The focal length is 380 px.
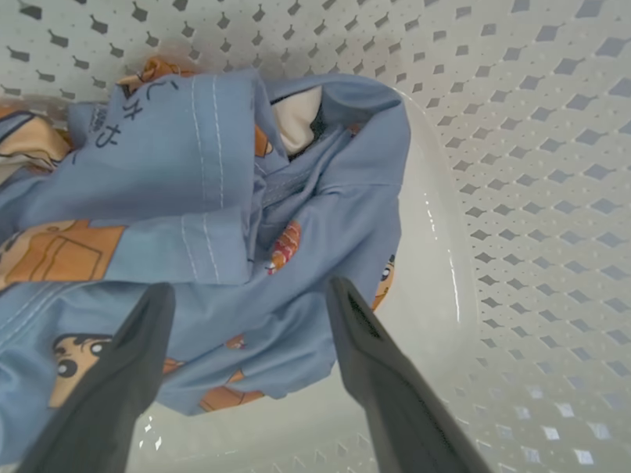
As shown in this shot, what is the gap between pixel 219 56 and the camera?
136 mm

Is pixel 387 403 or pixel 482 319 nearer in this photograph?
pixel 387 403

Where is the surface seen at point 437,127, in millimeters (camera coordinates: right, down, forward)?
(59, -53, 194)

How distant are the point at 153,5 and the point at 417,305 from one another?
0.608 ft

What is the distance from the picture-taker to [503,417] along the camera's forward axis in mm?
186

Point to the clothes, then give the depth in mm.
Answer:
(201, 183), 117 mm

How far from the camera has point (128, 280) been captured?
10.7 centimetres

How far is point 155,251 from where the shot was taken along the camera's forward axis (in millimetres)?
106

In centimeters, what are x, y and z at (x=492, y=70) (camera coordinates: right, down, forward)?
(6.7, -6.4, 15.2)

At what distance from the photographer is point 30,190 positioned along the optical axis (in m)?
0.120

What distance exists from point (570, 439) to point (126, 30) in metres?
0.217

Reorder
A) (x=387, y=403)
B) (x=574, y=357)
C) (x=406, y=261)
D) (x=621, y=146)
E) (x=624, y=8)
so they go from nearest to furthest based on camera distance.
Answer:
(x=387, y=403) → (x=624, y=8) → (x=621, y=146) → (x=574, y=357) → (x=406, y=261)

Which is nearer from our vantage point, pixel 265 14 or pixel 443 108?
pixel 265 14

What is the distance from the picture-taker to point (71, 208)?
113mm

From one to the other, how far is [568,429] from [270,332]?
0.409ft

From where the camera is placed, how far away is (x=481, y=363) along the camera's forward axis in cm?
20.9

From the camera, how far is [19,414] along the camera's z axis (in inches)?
4.42

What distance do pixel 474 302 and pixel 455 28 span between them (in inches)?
5.38
